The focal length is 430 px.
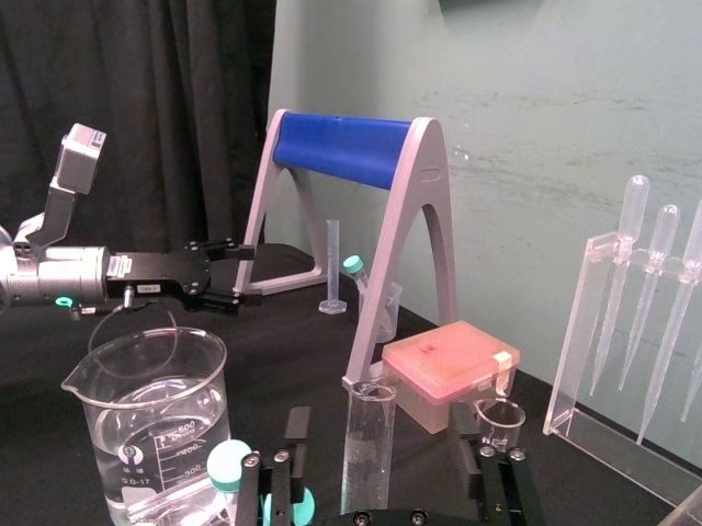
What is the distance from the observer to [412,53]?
0.89 m

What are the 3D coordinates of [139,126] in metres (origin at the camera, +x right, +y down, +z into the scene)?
(-0.539, -0.360, 1.074)

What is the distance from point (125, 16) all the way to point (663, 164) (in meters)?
1.13

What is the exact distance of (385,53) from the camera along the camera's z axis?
0.96 metres

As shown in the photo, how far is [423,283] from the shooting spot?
99.3cm

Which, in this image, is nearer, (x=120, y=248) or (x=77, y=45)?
(x=77, y=45)

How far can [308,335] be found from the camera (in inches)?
22.14

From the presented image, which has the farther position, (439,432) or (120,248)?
(120,248)

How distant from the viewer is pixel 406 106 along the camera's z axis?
36.90 inches

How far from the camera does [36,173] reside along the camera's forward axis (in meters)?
1.07

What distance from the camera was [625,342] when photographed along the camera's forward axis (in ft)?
2.09

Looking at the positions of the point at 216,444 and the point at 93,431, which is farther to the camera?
the point at 216,444

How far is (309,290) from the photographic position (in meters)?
0.70

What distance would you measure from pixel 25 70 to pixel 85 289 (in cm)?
92.0

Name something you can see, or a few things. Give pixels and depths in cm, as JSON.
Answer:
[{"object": "tube", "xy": [368, 444], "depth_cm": 17.3}]

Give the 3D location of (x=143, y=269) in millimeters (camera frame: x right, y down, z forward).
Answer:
(-211, -1, 427)

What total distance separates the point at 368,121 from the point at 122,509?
1.314ft

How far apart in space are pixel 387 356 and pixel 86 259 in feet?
1.00
